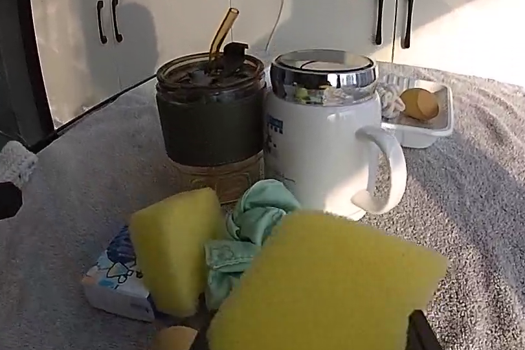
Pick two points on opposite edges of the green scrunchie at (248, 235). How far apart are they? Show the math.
True size ~ 7.3 cm
Edge pixels: (206, 282), (284, 185)
Size in the image = sqrt((284 - 206)**2 + (282 - 185)**2) = 124 px
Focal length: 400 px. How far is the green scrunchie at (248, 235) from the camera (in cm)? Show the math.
Depth = focal length * true size / size in the image = 400 * 7.3 / 124 = 23.5 cm
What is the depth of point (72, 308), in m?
0.228
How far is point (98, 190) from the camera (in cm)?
34.4
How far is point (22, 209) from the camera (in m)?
0.319
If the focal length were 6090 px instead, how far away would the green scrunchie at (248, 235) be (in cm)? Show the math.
Depth = focal length * true size / size in the image = 6090 * 7.3 / 124 = 358.5 cm
